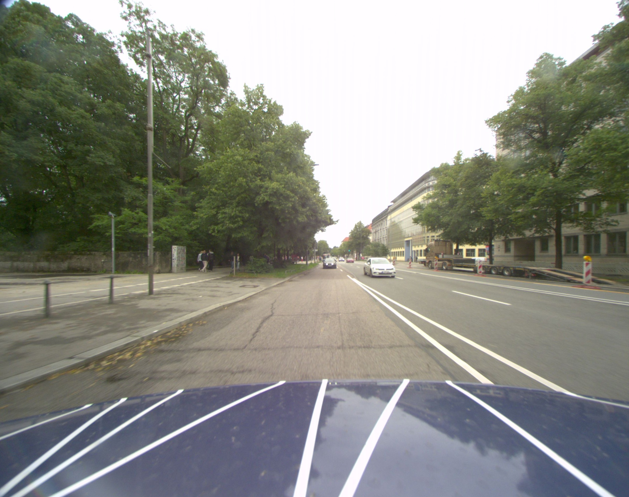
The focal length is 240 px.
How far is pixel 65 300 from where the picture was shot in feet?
27.2

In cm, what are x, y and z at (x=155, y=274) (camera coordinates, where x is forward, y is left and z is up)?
(1666, 1064, -180)

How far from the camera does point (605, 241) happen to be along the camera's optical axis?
21375mm

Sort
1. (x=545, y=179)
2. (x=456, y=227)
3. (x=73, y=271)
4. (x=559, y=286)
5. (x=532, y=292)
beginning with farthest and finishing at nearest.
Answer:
(x=456, y=227) > (x=73, y=271) > (x=545, y=179) > (x=559, y=286) > (x=532, y=292)

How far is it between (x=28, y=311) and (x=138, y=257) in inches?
426

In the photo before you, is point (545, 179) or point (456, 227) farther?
point (456, 227)

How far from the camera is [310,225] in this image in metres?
18.5

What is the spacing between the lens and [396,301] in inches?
324

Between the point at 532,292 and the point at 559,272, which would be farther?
the point at 559,272

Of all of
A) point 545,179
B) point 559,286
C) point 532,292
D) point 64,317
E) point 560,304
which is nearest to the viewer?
point 64,317

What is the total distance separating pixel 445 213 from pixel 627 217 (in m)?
15.1

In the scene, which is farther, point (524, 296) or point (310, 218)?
point (310, 218)

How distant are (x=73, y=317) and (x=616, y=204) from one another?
34.8m

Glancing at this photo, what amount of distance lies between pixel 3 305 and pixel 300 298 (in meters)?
8.75

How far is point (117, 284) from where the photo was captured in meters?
12.3

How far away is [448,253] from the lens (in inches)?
1101

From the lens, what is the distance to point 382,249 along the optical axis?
7126cm

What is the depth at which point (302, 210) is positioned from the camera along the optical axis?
56.4 ft

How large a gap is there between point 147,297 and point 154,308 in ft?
5.45

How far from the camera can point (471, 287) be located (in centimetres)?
1120

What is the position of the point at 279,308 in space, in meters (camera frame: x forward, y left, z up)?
(7.81, 1.10, -1.96)

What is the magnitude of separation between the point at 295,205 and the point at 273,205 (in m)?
1.54

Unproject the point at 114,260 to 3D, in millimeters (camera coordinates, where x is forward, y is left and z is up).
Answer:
(16795, 13333, -866)
